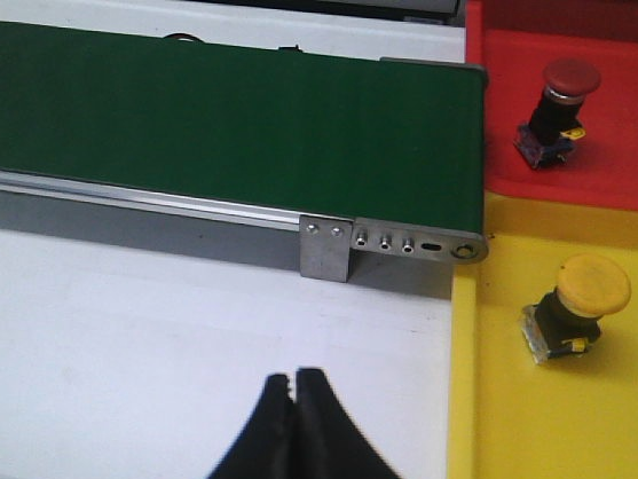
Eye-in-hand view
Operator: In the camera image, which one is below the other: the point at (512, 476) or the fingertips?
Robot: The point at (512, 476)
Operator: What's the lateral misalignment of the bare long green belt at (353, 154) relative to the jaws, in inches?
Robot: 1.5 inches right
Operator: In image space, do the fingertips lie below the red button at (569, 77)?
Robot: Yes
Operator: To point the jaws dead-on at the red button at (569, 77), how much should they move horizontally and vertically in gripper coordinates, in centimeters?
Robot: 18.8 centimeters right, 5.2 centimeters up
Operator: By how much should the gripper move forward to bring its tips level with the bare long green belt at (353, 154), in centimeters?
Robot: 27.5 centimeters
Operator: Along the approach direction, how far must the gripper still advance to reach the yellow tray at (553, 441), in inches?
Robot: 7.0 inches
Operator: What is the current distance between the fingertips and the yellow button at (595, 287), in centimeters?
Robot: 24.7 centimeters
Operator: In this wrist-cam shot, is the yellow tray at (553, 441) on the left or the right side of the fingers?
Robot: Right
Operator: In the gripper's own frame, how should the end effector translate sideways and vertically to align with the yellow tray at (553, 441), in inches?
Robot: 5.9 inches right, 5.7 inches down
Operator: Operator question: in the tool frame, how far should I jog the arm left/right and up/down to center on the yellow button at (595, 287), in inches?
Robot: 6.2 inches right, 1.9 inches down
